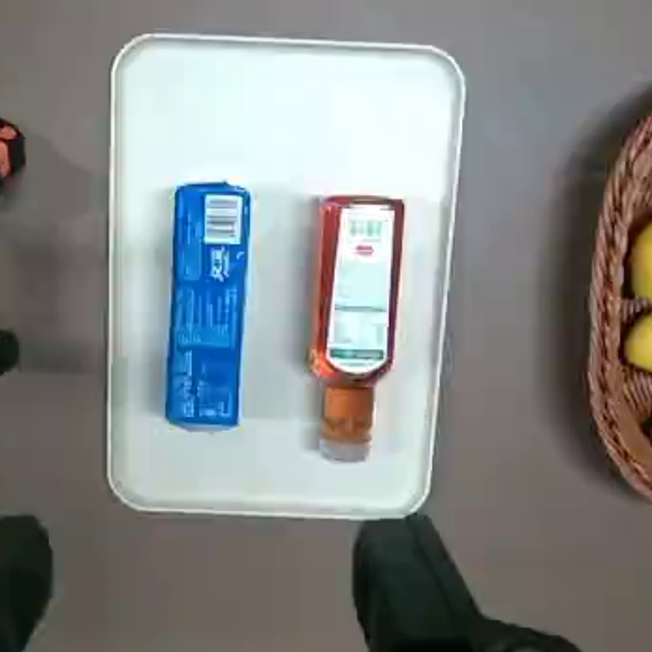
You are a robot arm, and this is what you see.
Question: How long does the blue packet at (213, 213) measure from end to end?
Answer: about 6.9 in

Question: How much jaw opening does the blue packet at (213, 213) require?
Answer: about 2.0 in

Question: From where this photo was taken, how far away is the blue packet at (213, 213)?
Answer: about 20.1 in

